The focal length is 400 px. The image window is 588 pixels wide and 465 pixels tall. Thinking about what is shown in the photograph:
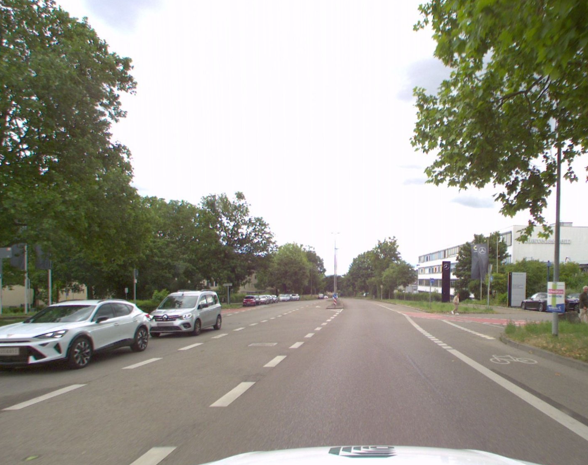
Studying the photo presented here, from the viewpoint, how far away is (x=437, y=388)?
5.85m

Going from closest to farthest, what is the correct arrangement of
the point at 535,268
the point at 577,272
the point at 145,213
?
1. the point at 145,213
2. the point at 535,268
3. the point at 577,272

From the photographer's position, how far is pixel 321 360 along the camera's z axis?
28.9 feet

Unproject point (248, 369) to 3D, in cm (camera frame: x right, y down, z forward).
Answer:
(-90, 277, 817)

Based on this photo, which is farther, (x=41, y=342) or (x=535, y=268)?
(x=535, y=268)

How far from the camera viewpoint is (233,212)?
61980 mm

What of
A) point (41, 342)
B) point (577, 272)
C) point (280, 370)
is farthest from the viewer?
point (577, 272)

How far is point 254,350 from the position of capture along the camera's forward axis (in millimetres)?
11001

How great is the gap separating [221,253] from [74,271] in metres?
21.2

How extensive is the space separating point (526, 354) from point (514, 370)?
6.91 feet

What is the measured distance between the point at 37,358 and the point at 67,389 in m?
2.23

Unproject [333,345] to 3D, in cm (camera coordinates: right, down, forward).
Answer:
(118, 329, 1150)

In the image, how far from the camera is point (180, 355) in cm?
1069

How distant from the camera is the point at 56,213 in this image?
1783 cm

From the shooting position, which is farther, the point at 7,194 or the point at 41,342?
the point at 7,194

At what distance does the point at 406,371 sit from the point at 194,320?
35.0 feet

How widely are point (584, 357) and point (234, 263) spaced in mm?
50263

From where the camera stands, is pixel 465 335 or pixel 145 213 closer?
pixel 465 335

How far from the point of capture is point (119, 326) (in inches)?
435

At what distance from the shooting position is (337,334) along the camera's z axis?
14693 mm

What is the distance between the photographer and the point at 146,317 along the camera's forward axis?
12.7 metres

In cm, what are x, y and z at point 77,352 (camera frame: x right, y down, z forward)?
(-467, 266, 938)

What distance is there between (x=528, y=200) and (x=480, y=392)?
4.77m
